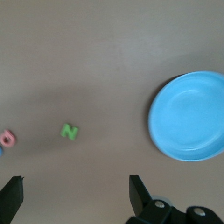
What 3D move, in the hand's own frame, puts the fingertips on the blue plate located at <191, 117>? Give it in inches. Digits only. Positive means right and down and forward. (+9.6, -0.9, +9.4)
